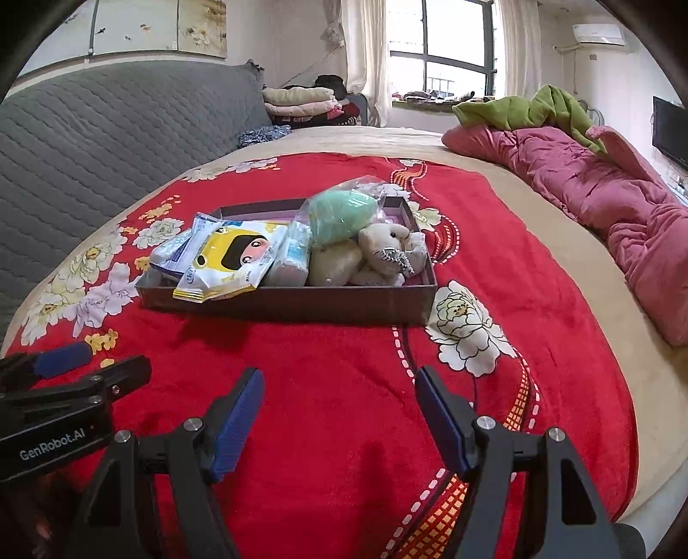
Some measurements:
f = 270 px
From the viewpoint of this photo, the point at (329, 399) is 17.1 centimetres away.
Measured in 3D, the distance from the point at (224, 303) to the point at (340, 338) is 10.7 centimetres.
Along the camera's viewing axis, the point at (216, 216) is 38.6 centimetres out.
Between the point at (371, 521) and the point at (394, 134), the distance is 153.3 centimetres.
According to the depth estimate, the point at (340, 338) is 20.7 centimetres from the camera.
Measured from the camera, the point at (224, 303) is 21.8 centimetres away.
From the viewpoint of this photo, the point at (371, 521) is 10.6 centimetres away.
